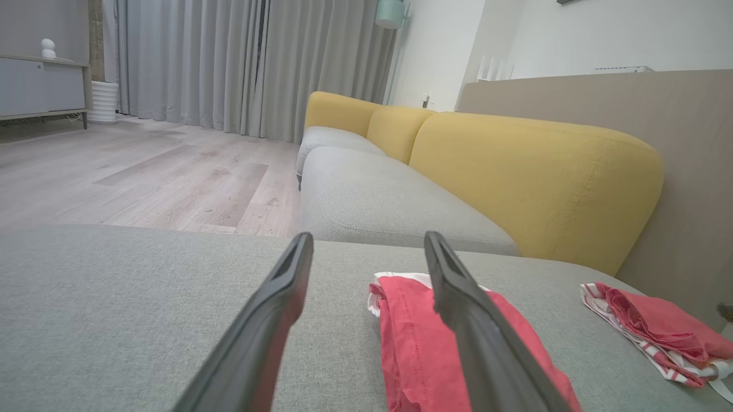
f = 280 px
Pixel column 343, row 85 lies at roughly 341.0 centimetres from the camera.
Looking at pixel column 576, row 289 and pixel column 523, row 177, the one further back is pixel column 523, row 177.
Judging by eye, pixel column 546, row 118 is 115.9 centimetres from the camera.
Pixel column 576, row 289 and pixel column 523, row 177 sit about 47.5 centimetres from each other.
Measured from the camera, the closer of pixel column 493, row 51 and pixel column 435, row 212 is pixel column 435, row 212.
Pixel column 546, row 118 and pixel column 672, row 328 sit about 106.3 centimetres from each other.
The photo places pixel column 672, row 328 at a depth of 33.6 centimetres.
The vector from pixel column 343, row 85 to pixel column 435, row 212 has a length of 312.9 centimetres.
